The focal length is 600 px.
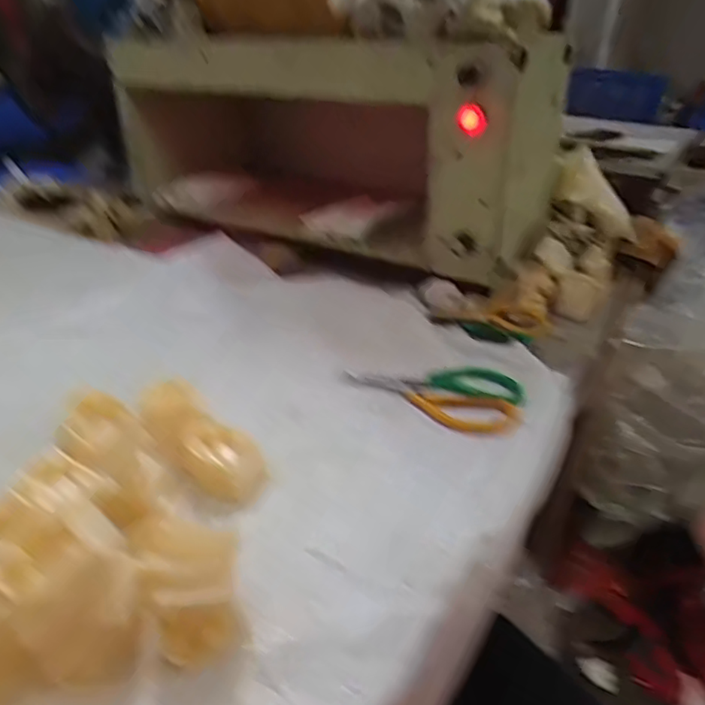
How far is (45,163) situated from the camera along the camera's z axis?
1.953 metres

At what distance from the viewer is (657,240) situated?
932 mm

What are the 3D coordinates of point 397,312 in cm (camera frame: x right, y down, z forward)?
(5.5, -4.9, 73.7)

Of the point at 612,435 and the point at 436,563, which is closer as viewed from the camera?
the point at 436,563

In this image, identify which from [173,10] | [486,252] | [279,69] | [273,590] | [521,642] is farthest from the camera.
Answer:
[173,10]

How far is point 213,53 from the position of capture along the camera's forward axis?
34.48 inches

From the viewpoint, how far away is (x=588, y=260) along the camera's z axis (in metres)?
0.825

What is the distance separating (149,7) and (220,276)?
502mm

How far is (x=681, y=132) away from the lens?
5.559 ft

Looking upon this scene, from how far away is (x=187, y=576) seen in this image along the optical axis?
37.0 cm

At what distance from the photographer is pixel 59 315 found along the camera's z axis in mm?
770

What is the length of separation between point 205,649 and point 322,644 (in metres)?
0.074

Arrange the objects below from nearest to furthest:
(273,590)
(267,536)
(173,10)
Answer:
(273,590) < (267,536) < (173,10)

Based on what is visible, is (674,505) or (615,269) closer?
(615,269)

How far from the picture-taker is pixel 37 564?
0.333 m

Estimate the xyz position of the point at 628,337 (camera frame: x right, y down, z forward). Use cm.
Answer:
(50.6, -2.8, 110.3)

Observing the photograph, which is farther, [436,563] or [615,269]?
[615,269]

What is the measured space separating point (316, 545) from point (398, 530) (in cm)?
6.6

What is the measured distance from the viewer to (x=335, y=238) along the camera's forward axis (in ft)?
2.922

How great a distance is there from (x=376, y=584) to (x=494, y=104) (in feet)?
1.716

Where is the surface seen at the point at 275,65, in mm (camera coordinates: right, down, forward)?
(-108, -401, 842)

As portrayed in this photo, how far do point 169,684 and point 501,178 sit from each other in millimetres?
613

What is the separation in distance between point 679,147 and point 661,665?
4.194 feet
